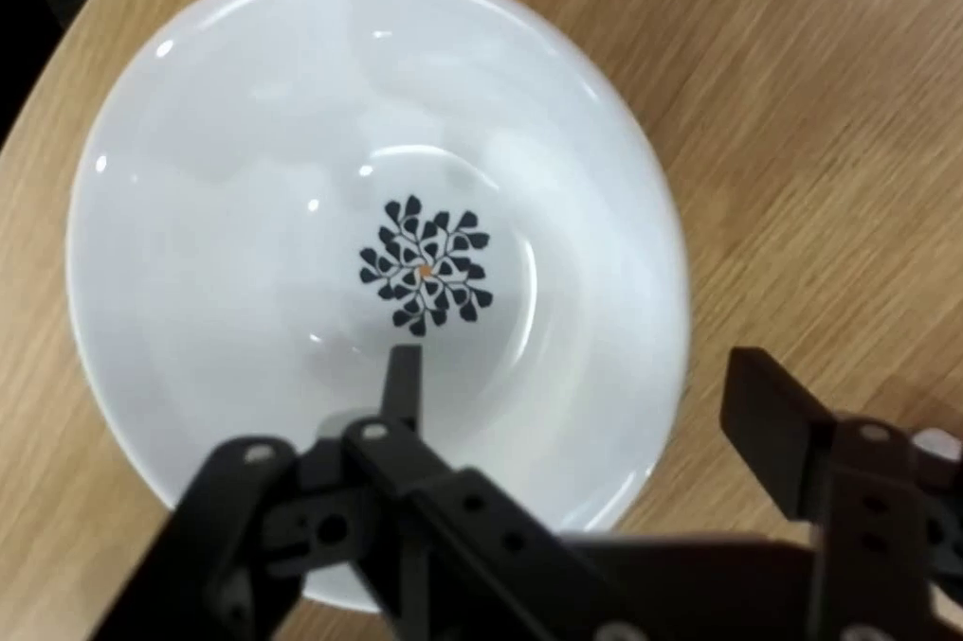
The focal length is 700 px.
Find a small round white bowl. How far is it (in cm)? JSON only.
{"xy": [368, 178], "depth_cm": 19.9}
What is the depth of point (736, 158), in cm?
18.3
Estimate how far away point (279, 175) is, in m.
0.189
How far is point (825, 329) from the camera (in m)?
0.187
